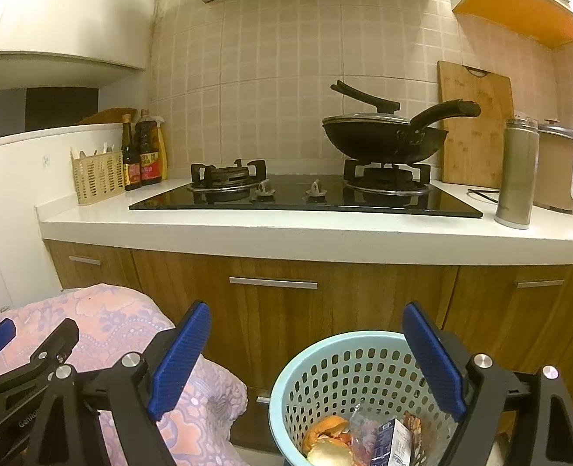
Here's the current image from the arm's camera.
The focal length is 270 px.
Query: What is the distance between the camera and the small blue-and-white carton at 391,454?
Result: 26.8 cm
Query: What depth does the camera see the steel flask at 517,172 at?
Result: 30.9 cm
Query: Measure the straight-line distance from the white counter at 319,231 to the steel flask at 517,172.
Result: 34.8 cm
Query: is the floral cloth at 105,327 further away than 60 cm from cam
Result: nope
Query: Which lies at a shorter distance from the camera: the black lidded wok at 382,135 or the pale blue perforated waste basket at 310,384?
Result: the pale blue perforated waste basket
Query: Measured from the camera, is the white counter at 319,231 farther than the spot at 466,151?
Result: nope
